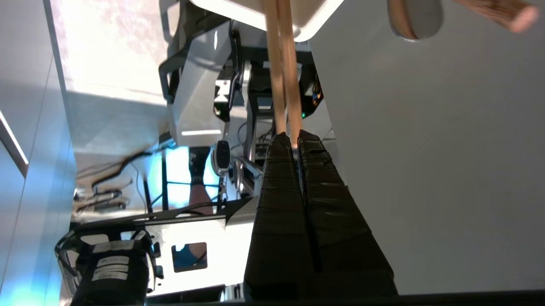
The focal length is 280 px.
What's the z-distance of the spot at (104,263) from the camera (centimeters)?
Approximately 36.6 centimeters.
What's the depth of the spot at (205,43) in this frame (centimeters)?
Approximately 60.0 centimeters.
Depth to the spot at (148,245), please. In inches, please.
Approximately 16.1 inches.
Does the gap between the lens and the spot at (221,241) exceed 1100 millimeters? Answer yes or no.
No.
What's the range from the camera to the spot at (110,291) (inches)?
Approximately 13.1 inches.
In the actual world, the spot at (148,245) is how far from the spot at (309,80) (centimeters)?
Approximately 59.2 centimeters.
